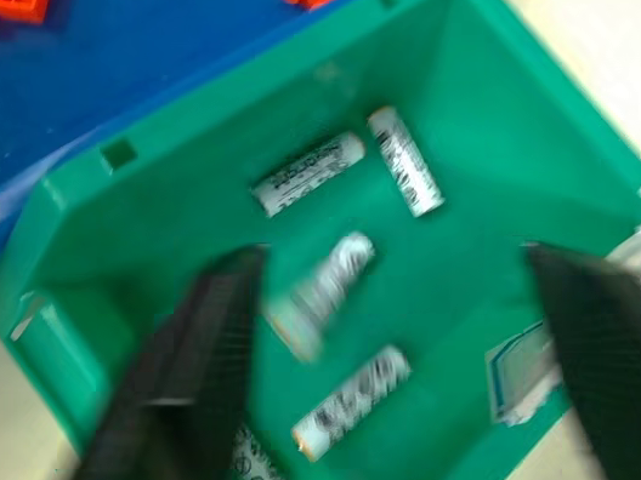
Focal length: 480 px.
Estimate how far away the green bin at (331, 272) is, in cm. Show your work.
Actual size: about 12.5 cm
Opposite edges: (181, 98), (507, 475)
Size in pixels = sqrt((507 - 181)^2 + (475 - 98)^2) = 498 px
Distance = focal length * actual size / size in pixels = 480 * 12.5 / 498 = 12.0 cm
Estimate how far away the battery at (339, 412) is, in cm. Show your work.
Actual size: about 5.2 cm
Opposite edges: (299, 449), (403, 356)
Size in pixels = sqrt((403 - 299)^2 + (449 - 356)^2) = 140 px
Distance = focal length * actual size / size in pixels = 480 * 5.2 / 140 = 17.8 cm
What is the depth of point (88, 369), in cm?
11.8
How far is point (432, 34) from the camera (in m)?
0.164
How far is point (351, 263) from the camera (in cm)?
19.7
